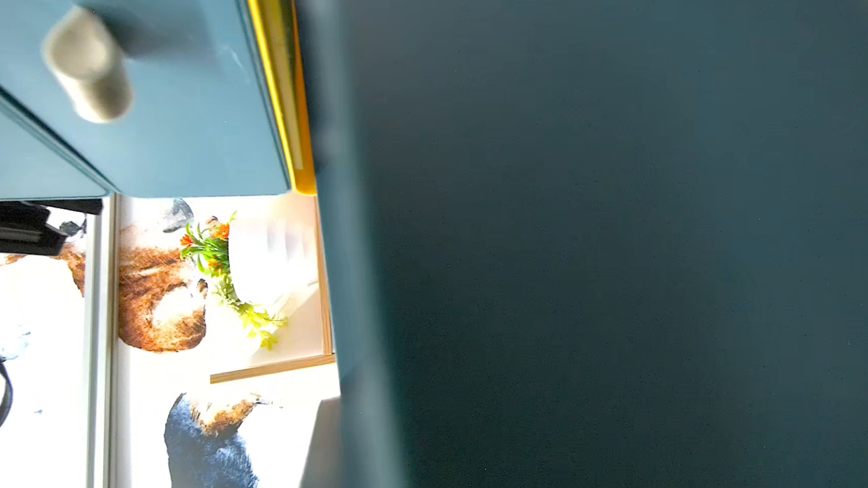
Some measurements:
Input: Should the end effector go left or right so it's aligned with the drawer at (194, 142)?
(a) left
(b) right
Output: a
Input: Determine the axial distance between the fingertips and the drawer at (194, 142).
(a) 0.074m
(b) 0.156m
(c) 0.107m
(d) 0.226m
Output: a
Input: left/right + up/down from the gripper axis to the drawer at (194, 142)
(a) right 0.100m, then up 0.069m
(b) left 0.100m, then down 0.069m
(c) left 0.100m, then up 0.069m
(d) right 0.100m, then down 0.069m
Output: c
